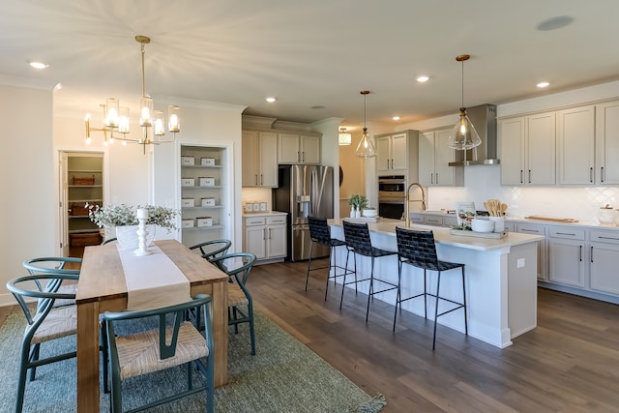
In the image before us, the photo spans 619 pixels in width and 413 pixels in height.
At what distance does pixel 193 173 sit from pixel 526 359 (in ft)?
16.2

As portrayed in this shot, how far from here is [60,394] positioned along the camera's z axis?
2.32 m

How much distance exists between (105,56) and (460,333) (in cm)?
427

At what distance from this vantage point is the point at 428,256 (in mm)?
3068

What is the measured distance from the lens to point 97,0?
2410mm

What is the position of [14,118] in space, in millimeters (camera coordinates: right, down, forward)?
(-3410, -1019, 4125)

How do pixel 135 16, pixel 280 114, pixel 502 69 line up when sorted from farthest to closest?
pixel 280 114 → pixel 502 69 → pixel 135 16

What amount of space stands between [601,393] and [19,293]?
364 centimetres

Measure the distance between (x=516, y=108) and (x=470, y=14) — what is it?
3.35 meters

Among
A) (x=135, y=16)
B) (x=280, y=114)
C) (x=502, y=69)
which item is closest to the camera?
(x=135, y=16)

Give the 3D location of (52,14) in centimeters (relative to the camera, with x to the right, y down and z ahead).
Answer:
(-188, -140, 261)

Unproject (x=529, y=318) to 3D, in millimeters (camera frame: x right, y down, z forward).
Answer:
(2053, 1047, 3324)

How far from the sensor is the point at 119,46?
10.5ft

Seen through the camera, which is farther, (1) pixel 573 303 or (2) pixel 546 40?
(1) pixel 573 303

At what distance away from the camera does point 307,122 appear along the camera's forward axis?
23.1 ft

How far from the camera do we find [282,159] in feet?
21.3

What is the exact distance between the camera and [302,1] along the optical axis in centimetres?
245

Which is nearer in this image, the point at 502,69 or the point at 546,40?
the point at 546,40

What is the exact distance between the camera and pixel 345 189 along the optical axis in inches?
337

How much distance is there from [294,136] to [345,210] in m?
2.61

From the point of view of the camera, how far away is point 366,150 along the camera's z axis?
4582 millimetres

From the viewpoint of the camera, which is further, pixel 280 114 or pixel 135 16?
pixel 280 114

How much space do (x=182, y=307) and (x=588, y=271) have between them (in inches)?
182
